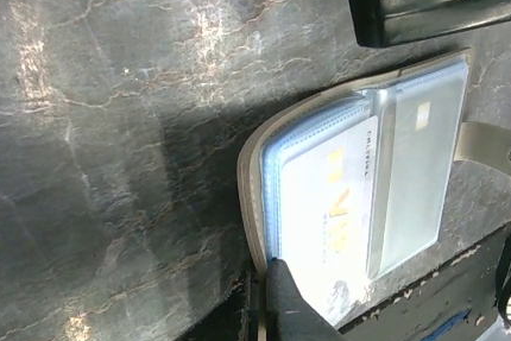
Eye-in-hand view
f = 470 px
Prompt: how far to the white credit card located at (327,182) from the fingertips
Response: Something like 4.0 centimeters.

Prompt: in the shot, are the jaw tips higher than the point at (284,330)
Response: Yes.

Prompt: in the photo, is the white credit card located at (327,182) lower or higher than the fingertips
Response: The white credit card located at (327,182) is higher in the photo.

